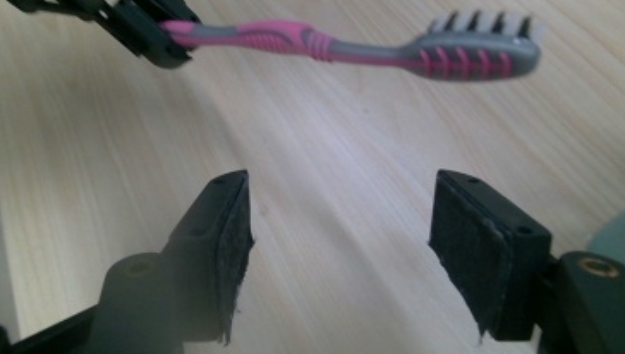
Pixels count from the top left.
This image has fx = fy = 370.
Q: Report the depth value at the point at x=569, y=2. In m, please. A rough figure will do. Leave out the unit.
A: 0.24
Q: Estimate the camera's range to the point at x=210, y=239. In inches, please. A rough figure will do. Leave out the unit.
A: 3
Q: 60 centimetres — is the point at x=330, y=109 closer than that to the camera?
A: Yep.
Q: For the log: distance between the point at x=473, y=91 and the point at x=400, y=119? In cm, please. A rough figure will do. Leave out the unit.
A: 5
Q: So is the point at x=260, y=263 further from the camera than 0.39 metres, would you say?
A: Nope.
